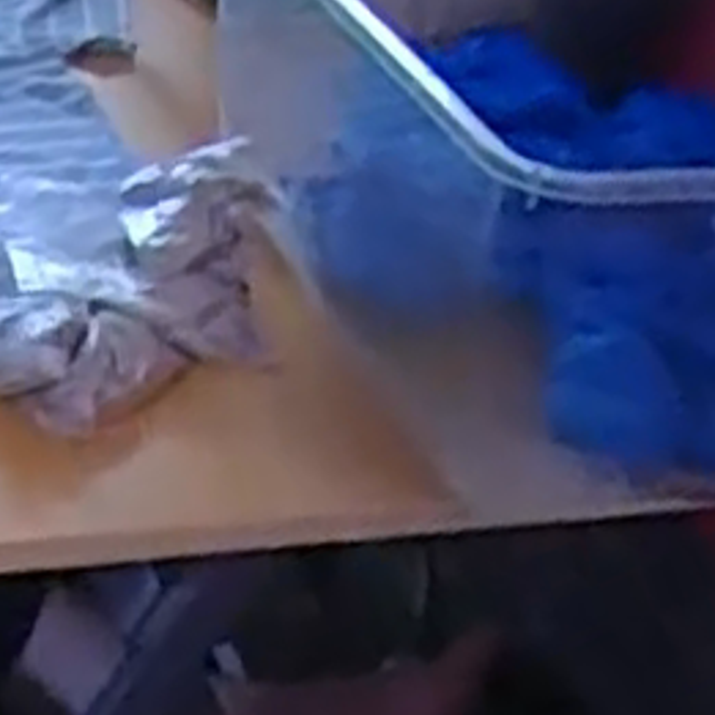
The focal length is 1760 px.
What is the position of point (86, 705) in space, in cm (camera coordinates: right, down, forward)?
(-12.6, 16.1, 82.9)

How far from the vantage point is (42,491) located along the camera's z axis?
58.1 cm

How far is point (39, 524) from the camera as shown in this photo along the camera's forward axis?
56.6 cm

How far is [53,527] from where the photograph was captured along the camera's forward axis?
56.7cm

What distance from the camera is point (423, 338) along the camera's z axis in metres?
0.73

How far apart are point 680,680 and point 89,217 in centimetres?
66.8

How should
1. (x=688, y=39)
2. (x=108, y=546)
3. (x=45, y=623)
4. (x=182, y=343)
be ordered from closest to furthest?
(x=108, y=546) → (x=182, y=343) → (x=45, y=623) → (x=688, y=39)

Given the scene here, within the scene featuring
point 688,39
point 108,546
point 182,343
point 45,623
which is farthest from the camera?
point 688,39

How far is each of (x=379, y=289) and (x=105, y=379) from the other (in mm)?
164

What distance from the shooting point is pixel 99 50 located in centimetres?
94.6

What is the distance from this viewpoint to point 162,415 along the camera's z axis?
625mm

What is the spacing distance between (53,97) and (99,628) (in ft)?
0.85

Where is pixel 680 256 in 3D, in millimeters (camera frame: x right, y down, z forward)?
(133, -43, 746)

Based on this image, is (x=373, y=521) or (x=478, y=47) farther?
(x=478, y=47)

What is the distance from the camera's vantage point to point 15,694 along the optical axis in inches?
32.19

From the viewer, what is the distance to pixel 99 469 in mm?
597

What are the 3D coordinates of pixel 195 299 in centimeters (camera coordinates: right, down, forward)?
(-6.2, -2.2, 67.3)

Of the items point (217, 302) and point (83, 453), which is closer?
point (83, 453)

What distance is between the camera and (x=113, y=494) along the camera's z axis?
58.4cm

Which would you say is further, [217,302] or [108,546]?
[217,302]

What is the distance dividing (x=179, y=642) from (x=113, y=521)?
0.857 feet

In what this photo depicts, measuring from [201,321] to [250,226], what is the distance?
6.0 cm

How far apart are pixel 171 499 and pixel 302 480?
4.7cm
